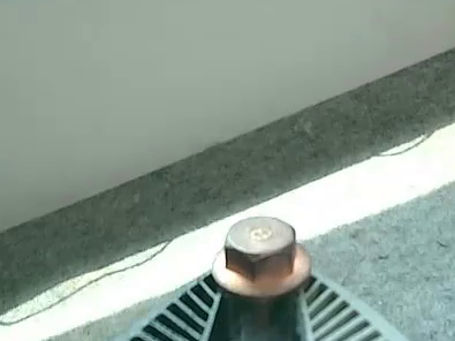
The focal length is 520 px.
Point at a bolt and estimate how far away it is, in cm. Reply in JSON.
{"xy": [259, 243], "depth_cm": 10.5}
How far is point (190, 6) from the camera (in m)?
0.43
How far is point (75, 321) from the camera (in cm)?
40.5
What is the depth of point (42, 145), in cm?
47.3
